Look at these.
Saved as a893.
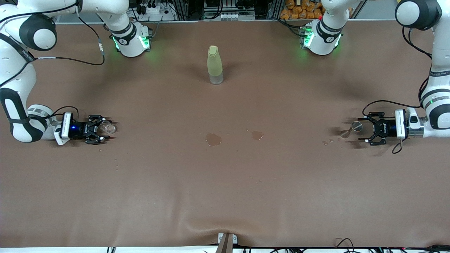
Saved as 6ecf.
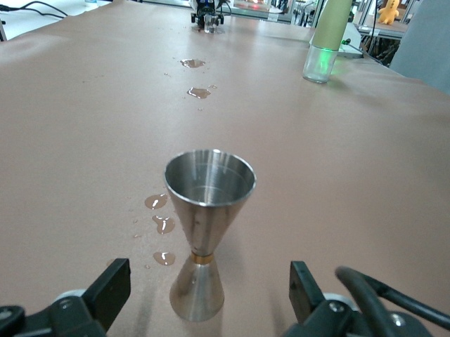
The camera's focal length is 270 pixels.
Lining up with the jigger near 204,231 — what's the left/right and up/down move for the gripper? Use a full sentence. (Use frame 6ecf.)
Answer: In the plane at right angles to the fingers, the tool must move to align with the jigger near 204,231 by 0.001 meters to the left and 0.032 meters up.
